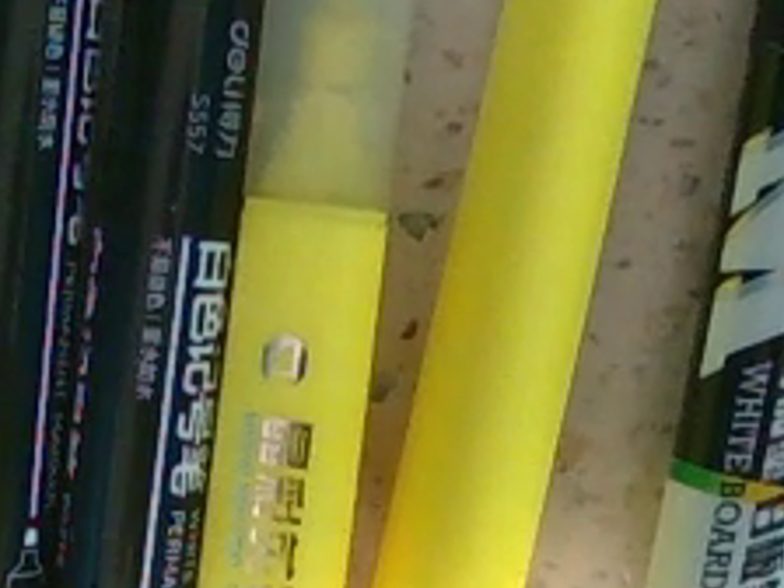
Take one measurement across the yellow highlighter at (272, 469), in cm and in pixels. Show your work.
Actual span ≈ 1.5 cm
Endpoints: (215, 463), (357, 479)
Span in pixels = √((357 - 215)² + (479 - 463)²) = 143 px
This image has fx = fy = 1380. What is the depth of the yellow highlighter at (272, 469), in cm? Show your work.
Depth = focal length × actual span / span in pixels = 1380 × 1.5 / 143 = 14.5 cm
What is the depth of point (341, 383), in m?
0.140
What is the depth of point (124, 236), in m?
0.140
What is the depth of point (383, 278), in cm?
14.2
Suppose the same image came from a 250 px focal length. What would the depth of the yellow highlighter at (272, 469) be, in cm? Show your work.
Depth = focal length × actual span / span in pixels = 250 × 1.5 / 143 = 2.6 cm
